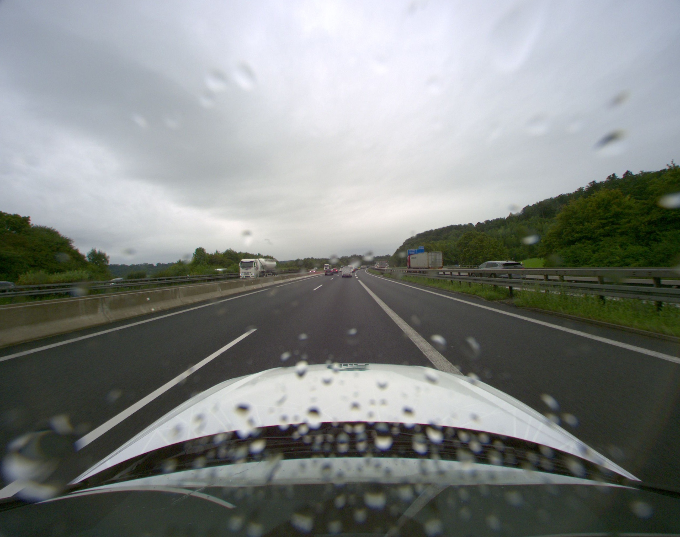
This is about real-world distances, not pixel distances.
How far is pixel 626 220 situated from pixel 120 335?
37965 mm

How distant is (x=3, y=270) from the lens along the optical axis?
32.8 metres

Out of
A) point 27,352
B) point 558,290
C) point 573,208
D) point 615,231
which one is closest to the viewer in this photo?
point 27,352

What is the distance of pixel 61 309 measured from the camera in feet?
21.8

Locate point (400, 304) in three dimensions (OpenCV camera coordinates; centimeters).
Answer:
(231, 153, 1047)

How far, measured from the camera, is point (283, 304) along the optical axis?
11.2 metres

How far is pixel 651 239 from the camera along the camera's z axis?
21.1m

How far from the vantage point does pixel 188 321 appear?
25.6ft

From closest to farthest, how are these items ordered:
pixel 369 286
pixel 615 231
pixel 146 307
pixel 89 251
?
pixel 146 307, pixel 369 286, pixel 615 231, pixel 89 251

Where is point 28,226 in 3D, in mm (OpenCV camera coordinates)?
(-52771, -6636, 42399)

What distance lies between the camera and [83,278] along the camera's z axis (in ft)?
73.2

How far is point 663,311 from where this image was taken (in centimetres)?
581

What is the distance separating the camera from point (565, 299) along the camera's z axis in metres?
8.02

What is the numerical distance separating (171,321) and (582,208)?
4053 centimetres

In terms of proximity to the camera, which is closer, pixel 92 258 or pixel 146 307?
pixel 146 307

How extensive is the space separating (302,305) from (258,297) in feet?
15.3

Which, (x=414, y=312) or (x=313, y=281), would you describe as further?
(x=313, y=281)

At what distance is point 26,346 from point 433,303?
38.4ft

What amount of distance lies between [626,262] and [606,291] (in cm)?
2234

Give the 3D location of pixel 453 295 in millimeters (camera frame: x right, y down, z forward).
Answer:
(5863, 1495, 13749)

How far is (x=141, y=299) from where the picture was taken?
362 inches

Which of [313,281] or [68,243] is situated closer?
[313,281]

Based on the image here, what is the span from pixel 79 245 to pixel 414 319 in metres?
64.5
